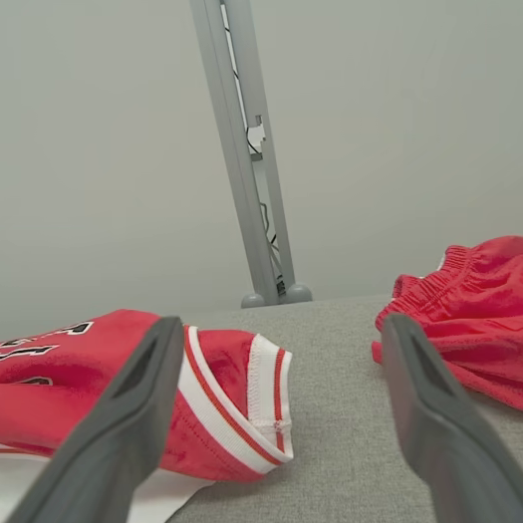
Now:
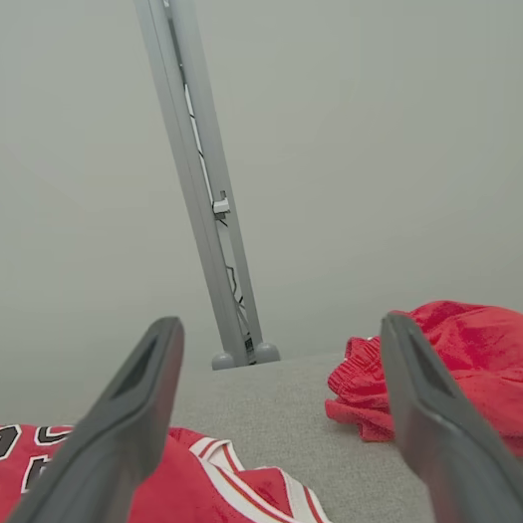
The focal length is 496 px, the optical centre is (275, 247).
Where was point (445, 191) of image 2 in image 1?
[507, 126]
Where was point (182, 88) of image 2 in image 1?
[218, 3]
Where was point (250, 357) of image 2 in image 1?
[282, 299]
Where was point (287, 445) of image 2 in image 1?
[326, 390]
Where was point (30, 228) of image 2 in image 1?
[56, 156]
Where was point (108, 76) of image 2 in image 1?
out of view
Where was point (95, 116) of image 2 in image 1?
[122, 32]
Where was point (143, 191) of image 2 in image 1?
[174, 118]
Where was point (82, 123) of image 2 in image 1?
[108, 40]
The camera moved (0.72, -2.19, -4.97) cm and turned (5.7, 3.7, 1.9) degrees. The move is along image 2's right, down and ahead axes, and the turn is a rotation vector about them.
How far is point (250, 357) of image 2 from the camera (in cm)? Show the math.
In image 1: (282, 299)
Lens distortion: small
Corrected for the turn = (282, 299) rotated by (-5.7, -3.7, -1.9) degrees = (252, 350)
Disparity in y = 350 − 357 = -7 px, too small to triangulate
Estimated depth ≈ 83.9 cm
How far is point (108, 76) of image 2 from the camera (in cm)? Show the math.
In image 1: out of view, so can't triangulate
Estimated depth ≈ 68.6 cm
